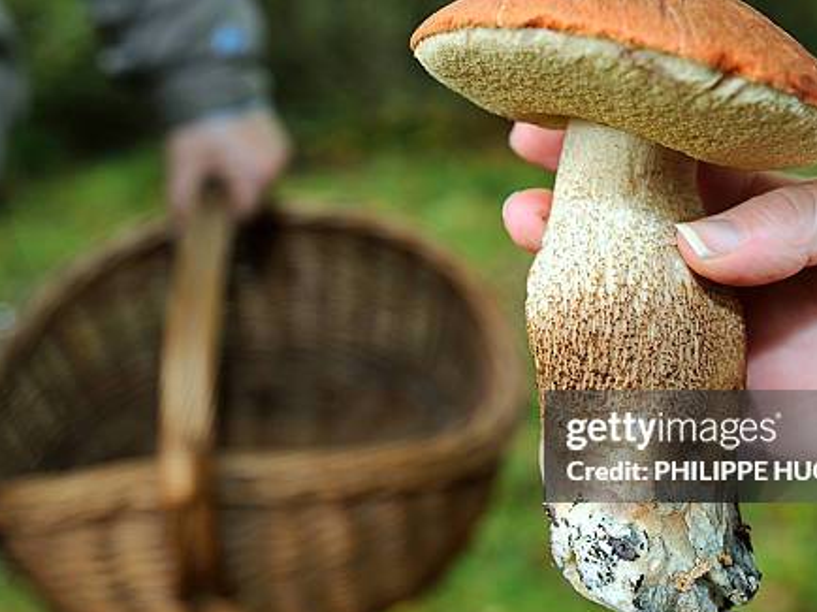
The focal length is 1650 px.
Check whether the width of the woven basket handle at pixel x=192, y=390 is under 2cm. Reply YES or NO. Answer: NO
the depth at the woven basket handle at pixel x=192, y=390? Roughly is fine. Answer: about 113cm
